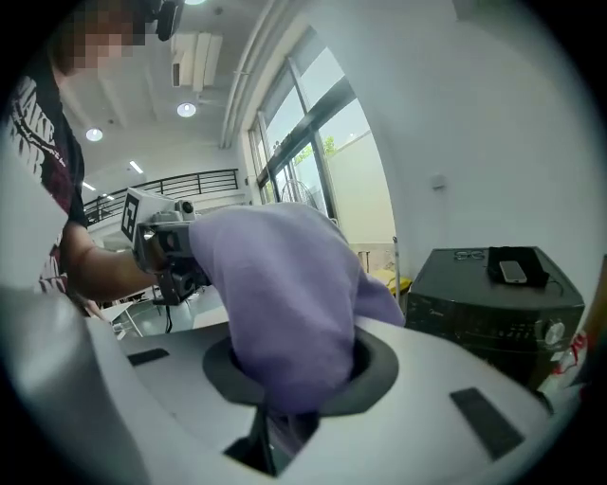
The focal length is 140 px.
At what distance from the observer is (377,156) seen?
1243mm

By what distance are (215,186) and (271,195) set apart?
225.1 cm

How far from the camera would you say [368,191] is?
1461 mm

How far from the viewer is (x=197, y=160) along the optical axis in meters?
3.750

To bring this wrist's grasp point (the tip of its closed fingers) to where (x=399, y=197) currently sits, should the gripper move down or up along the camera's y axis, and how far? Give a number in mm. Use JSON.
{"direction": "up", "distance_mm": 379}

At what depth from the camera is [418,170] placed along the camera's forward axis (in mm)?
775

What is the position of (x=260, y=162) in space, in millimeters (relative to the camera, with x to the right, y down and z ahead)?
(-1218, -2224, 3702)

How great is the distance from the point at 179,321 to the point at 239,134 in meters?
5.034

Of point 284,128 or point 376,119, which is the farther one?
point 284,128

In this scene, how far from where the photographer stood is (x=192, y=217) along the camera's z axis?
0.575 ft

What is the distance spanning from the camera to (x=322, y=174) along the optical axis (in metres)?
1.873

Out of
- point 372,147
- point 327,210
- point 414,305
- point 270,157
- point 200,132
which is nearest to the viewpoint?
point 414,305

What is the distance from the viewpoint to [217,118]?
328.9 cm

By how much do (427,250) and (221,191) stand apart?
5088 mm

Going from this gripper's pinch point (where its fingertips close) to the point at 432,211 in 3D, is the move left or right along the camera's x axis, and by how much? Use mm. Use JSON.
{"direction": "right", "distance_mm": 898}

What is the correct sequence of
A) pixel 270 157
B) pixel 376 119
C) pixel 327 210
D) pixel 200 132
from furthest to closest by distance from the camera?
pixel 200 132
pixel 270 157
pixel 327 210
pixel 376 119

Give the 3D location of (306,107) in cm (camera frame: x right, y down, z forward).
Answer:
(5.6, -198.7, 168.1)

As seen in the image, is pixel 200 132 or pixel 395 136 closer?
pixel 395 136

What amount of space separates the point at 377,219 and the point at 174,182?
5.448 meters

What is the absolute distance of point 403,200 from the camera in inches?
36.51

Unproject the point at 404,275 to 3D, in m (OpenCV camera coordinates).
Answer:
(0.860, 0.297, 1.048)

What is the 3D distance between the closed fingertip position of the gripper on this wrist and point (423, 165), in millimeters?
1184

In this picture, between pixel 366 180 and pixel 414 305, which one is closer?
pixel 414 305

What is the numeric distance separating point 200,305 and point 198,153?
4660 millimetres

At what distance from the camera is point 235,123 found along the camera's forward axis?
3.343 metres

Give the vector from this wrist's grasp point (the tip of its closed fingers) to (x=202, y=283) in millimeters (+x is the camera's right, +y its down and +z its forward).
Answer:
(-140, 11, 73)

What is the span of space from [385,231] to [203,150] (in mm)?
5731
